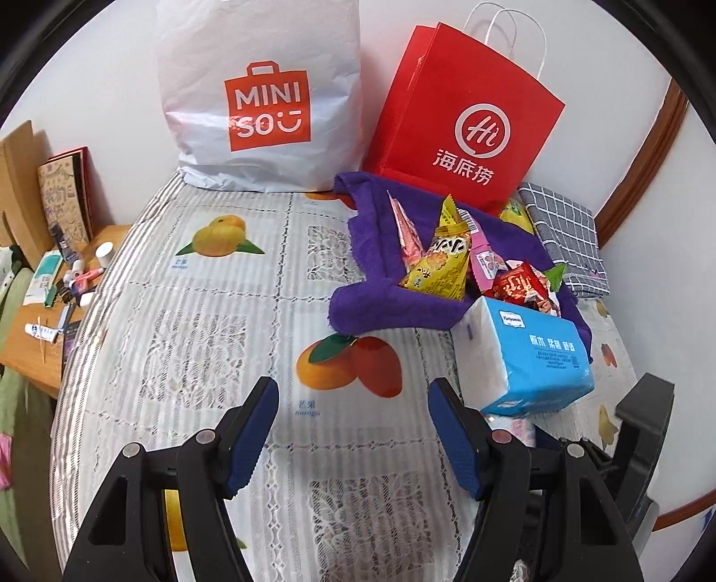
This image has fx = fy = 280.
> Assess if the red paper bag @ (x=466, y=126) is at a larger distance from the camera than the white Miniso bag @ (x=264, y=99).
yes
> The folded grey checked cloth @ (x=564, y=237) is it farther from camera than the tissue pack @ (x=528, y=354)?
yes
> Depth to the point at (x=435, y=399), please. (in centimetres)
about 10.6 centimetres
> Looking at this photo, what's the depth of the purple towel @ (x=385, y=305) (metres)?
about 0.211 metres
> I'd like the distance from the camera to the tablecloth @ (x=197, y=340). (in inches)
about 7.1 inches
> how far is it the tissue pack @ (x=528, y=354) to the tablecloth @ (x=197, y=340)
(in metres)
about 0.253 metres
